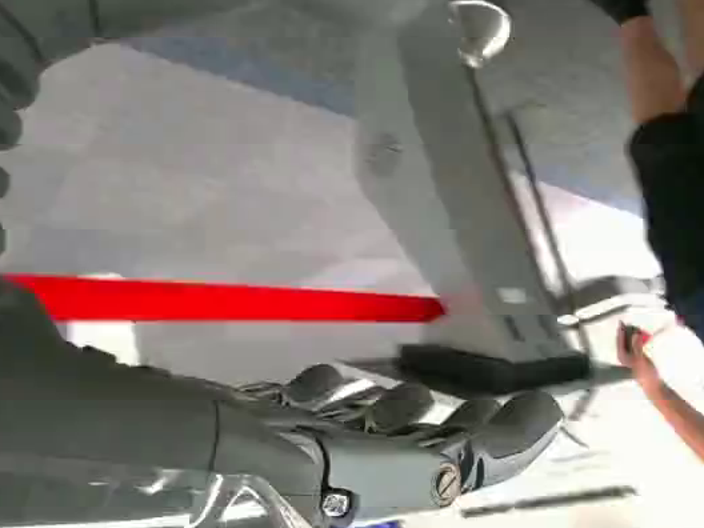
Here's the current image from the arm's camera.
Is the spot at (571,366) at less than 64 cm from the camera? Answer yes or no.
No.

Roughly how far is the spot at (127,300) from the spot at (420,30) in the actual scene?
That's roughly 86.7 cm.

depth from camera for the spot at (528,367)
The spot at (528,367) sits about 93.4 cm away.

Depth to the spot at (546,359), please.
About 97.9 cm.

